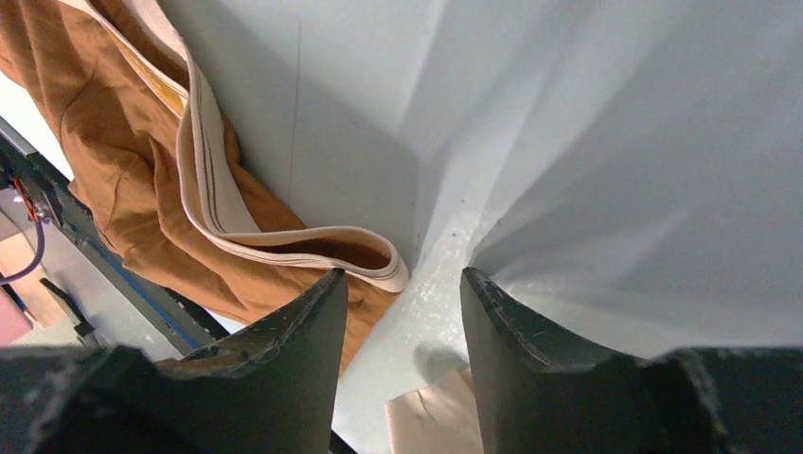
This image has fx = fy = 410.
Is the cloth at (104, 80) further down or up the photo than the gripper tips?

up

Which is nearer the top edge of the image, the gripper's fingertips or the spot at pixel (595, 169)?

the spot at pixel (595, 169)

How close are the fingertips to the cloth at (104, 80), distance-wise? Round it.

22 cm

